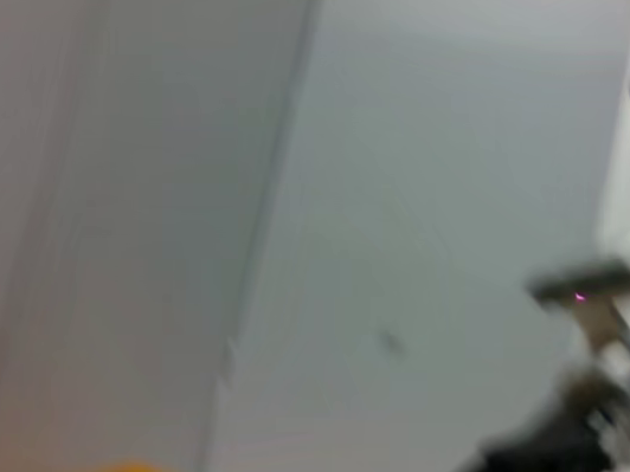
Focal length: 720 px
From where the picture was taken, the spot at (102,321) is about 59.2 cm away.
The distance between the camera and the spot at (52,276) comes out to 52.9 cm.
From the lens, the spot at (366,23) is about 82.8 cm away.
Of the spot at (135,183) and the spot at (175,383), the shallower in depth is the spot at (135,183).
From the lens, the spot at (430,351) is about 78.3 cm away.
The spot at (373,238) appears at a camera distance of 80.5 cm.
The distance separating the spot at (373,238) and the spot at (102,321) is roughly 32.8 cm.
The distance from the spot at (430,351) to the spot at (52,276) is 41.8 cm.
